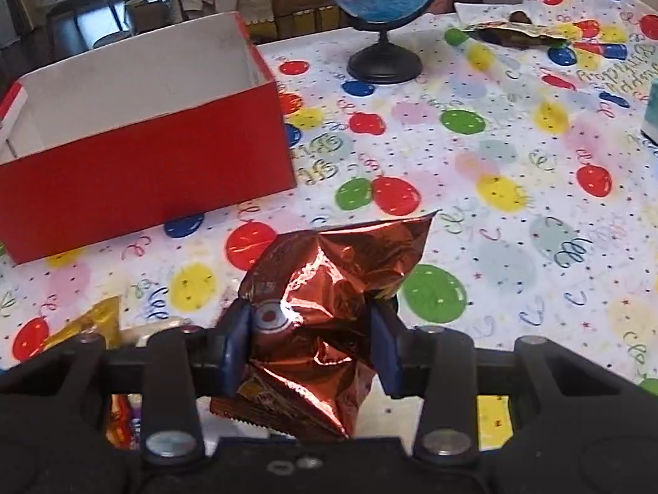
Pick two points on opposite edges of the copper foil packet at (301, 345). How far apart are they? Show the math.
Physical size ≈ 6.8 cm
Edges: (270, 428), (348, 226)
Size in the image = √((348 - 270)² + (428 - 226)²) = 217 px
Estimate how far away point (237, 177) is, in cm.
39.1
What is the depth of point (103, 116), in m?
0.525
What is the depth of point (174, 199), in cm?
38.6
